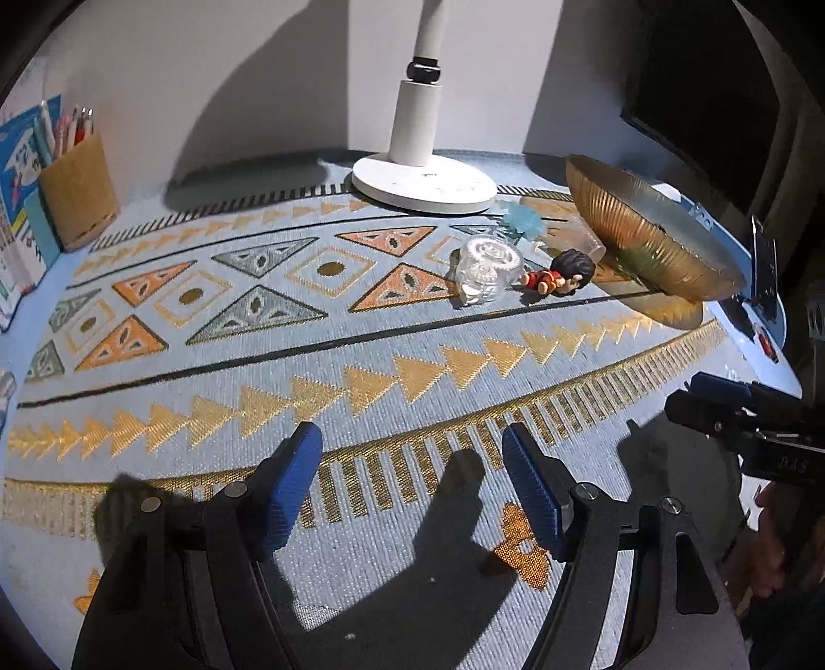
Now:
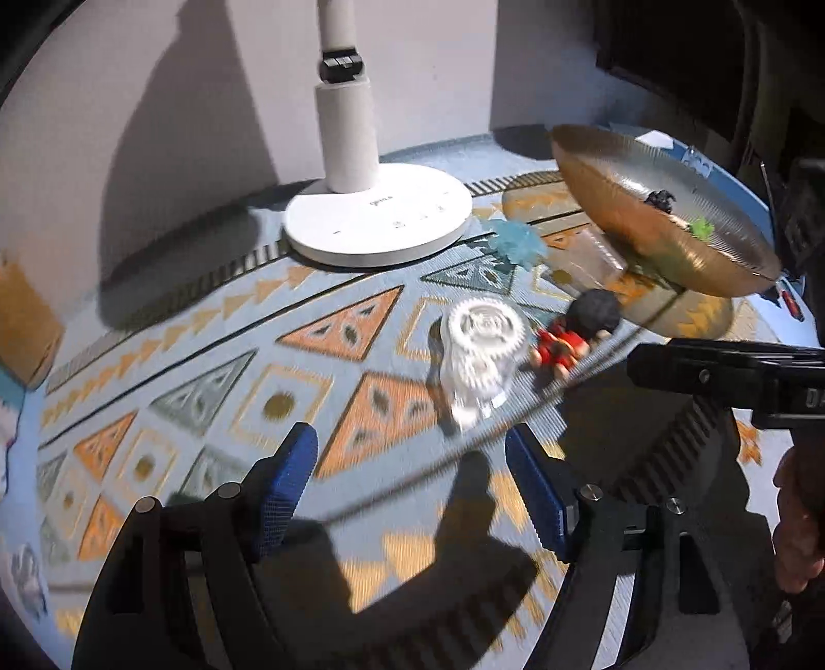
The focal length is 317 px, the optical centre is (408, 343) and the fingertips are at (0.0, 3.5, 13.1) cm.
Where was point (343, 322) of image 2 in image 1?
[389, 235]
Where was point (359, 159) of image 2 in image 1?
[420, 141]
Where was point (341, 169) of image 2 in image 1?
[405, 144]
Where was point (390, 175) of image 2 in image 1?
[439, 161]
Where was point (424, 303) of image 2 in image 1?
[450, 239]
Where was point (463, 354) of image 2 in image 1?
[474, 262]
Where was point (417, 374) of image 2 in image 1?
[438, 272]
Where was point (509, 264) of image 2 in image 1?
[516, 233]
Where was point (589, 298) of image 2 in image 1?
[570, 252]
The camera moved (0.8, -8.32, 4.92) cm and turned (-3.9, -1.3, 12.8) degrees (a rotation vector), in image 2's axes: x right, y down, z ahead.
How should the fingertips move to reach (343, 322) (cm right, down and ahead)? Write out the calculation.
Same point in image 1: (389, 235)
Lens distortion: small
With the camera's turn undone = (389, 235) rotated by (3.9, 1.3, -12.8) degrees = (369, 217)
Shift in y = 217 − 322 = -105 px
Pixels from centre = 217 − 343 = -126 px
Depth = (focal length × move down − pixels from centre × move ahead) / shift = (317 × (-8.32) − (-126) × 4.92) / (-105) = (-2637.44 − (-619.92)) / (-105) = -2017.52 / (-105) = 19.2 cm
Right of the camera = (x − centre x) × depth / focal length = (343 − 408) × 19.2 / 317 = -3.9 cm
Down from the camera = (y − centre y) × depth / focal length = (322 − 343) × 19.2 / 317 = -1.3 cm
Offset = (right, down, depth) − fingertips = (-3.9, -1.3, 19.2) − (0.0, 3.5, 13.1) = (-3.9, -4.8, 6.1) cm
Between the fingers? no
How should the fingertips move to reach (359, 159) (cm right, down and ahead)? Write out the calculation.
Same point in image 1: (420, 141)
Lens distortion: too large to triangulate
Depth ≈ 22.8 cm
Right of the camera ≈ -4.1 cm
Down from the camera ≈ -15.2 cm
Offset = (right, down, depth) − fingertips = (-4.1, -15.2, 22.8) − (0.0, 3.5, 13.1) = (-4.1, -18.7, 9.7) cm
Between the fingers? no
